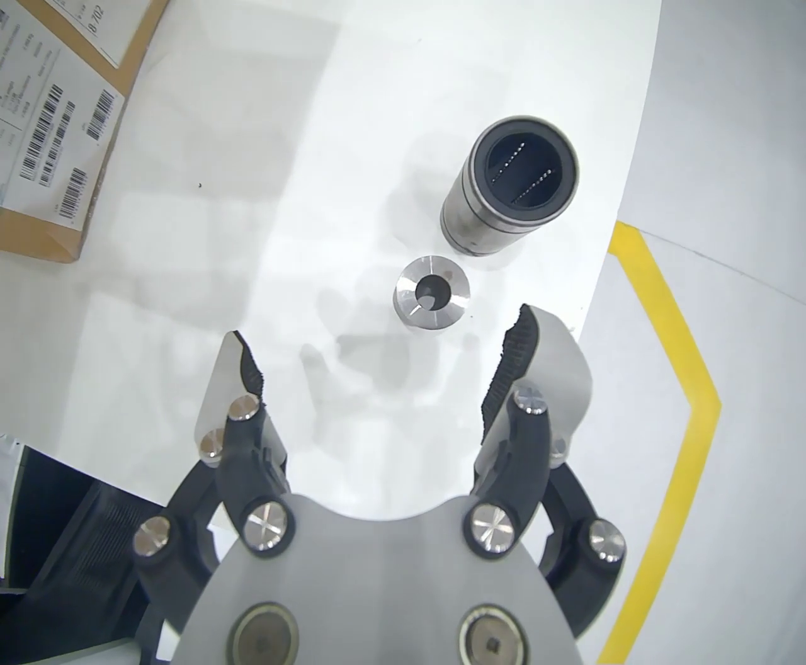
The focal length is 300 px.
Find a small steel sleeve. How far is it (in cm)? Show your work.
Position in the image: (431, 299)
Opposite edges: (393, 292), (470, 292)
Apparent size = 470 - 393 = 77 px
Physical size ≈ 3.9 cm
Distance = focal length · physical size / apparent size = 300 · 3.9 / 77 = 15.2 cm
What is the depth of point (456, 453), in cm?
20.2
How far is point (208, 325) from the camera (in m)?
0.202
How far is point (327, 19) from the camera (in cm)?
20.0
